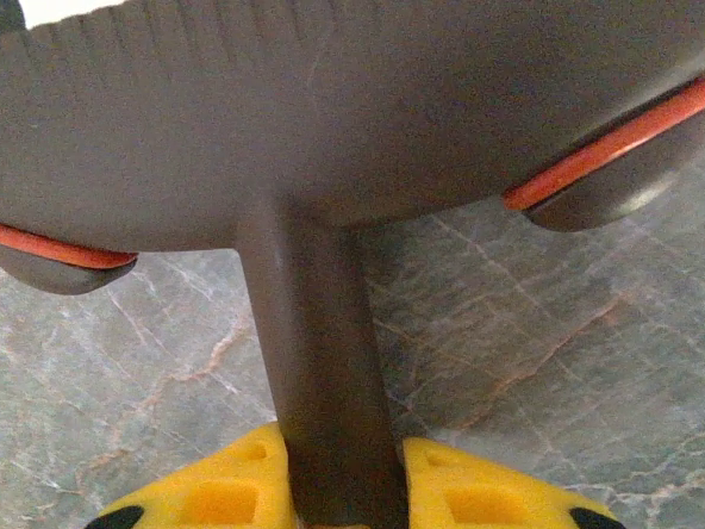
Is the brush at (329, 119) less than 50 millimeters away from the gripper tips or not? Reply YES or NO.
NO
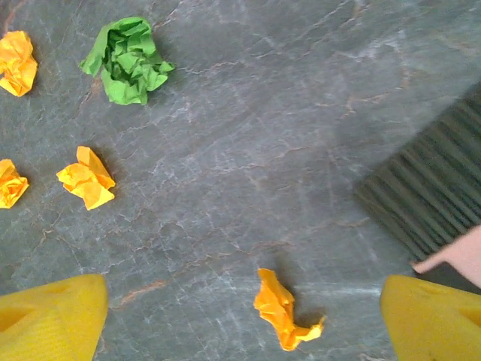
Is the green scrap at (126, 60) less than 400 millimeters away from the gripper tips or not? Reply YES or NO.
YES
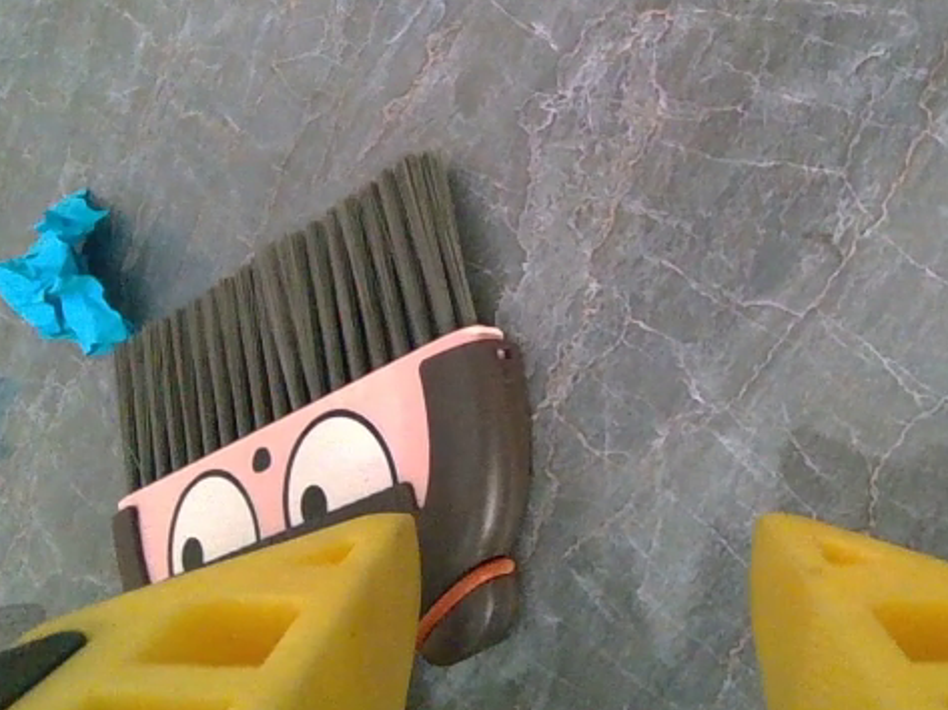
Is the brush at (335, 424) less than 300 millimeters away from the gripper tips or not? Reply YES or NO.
YES
